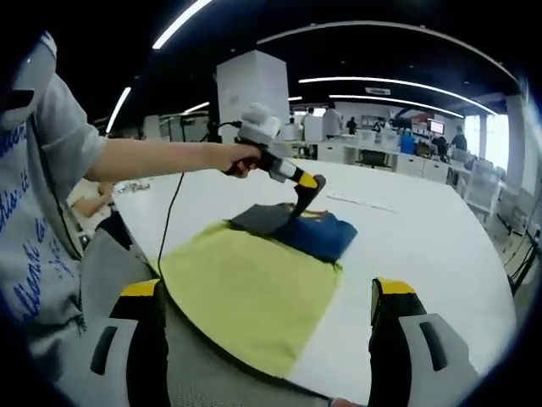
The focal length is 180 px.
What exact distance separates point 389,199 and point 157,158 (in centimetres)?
73.1

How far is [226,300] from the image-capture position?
0.877 feet

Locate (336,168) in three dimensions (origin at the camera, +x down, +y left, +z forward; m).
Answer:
(-0.215, -0.417, 1.015)

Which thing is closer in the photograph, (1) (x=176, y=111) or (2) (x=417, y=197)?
(2) (x=417, y=197)

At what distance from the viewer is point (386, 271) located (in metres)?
0.284

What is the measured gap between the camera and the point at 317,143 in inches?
95.34

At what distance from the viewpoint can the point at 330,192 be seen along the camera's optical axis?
2.223ft

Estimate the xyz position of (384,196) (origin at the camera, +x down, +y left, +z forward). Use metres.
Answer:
(-0.031, -0.467, 0.611)

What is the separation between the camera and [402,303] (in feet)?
0.205

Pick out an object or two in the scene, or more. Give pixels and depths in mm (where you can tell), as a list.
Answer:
- black cable (166, 225)
- garment (322, 235): 413 mm
- yellow-green template sheet (254, 292): 282 mm
- white table (423, 246)

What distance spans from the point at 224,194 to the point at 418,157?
231.3cm

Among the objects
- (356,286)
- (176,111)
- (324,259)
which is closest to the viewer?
(356,286)

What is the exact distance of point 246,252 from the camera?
386 millimetres

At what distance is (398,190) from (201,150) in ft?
2.649

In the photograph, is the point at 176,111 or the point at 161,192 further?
the point at 176,111

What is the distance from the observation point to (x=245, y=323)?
22.5 cm

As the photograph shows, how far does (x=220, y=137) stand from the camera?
3481 millimetres

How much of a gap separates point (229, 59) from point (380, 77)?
377.2 cm
